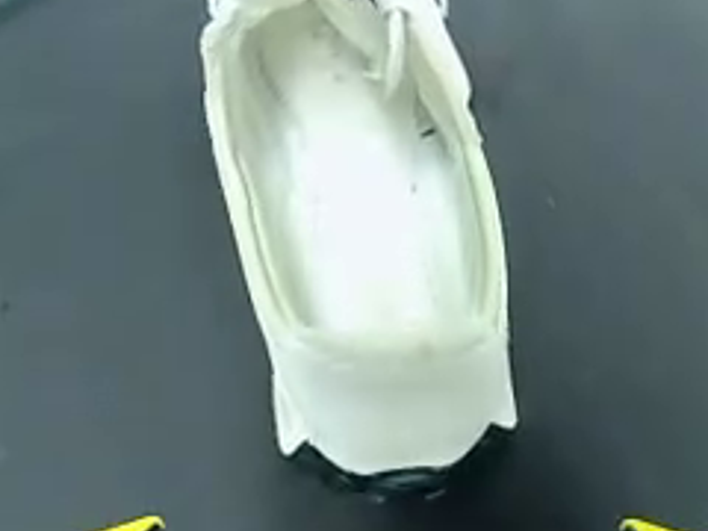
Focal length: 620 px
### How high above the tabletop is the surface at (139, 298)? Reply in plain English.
Relative to the tabletop, the height of the surface at (139, 298) is 0.0 centimetres.

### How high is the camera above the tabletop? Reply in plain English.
The camera is 24.4 centimetres above the tabletop.

